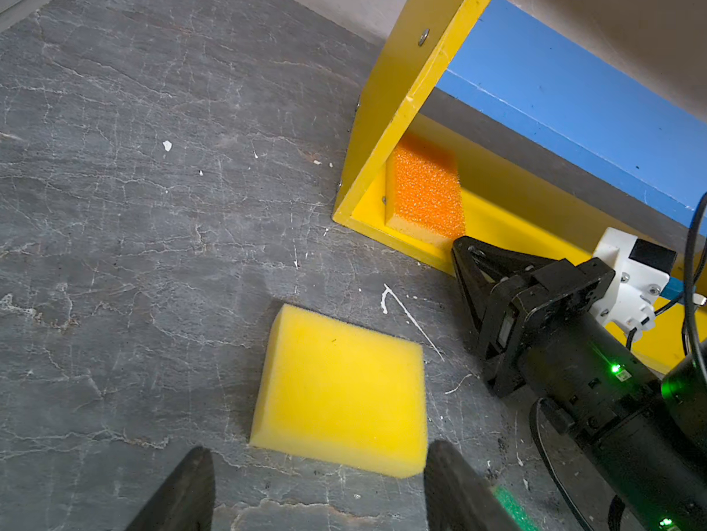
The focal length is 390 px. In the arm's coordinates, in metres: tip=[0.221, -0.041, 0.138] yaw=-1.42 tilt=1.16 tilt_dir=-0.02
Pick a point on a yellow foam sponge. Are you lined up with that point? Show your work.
Yellow foam sponge: at (340, 403)
Going straight down, the gripper lands at: (219, 528)
Offset right in the image ≈ 0.054 m
Offset up in the image ≈ 0.054 m
Image right, in the arm's axes = (cos(yaw), sin(yaw)) = (cos(-1.42), sin(-1.42)) = (0.150, -0.989)
Image up, in the arm's axes = (-sin(yaw), cos(yaw)) = (0.989, 0.150)
Move = offset right * image right + offset up * image up = 0.054 * (0.150, -0.989) + 0.054 * (0.989, 0.150) = (0.062, -0.045) m
Goal = tip + move = (0.221, -0.041) + (0.062, -0.045) = (0.283, -0.086) m
Distance to move = sqrt(0.062^2 + (-0.045)^2) = 0.077 m
Lined up (within 0.02 m)? 0.077 >= 0.02, so no
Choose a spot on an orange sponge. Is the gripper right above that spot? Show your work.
Orange sponge: at (424, 214)
Going straight down, the gripper lands at: (219, 528)
Offset right in the image ≈ 0.138 m
Offset up in the image ≈ 0.210 m
Image right, in the arm's axes = (cos(yaw), sin(yaw)) = (cos(-1.42), sin(-1.42)) = (0.150, -0.989)
Image up, in the arm's axes = (-sin(yaw), cos(yaw)) = (0.989, 0.150)
Move = offset right * image right + offset up * image up = 0.138 * (0.150, -0.989) + 0.210 * (0.989, 0.150) = (0.228, -0.105) m
Goal = tip + move = (0.221, -0.041) + (0.228, -0.105) = (0.449, -0.146) m
Distance to move = sqrt(0.228^2 + (-0.105)^2) = 0.251 m
Lined up (within 0.02 m)? 0.251 >= 0.02, so no
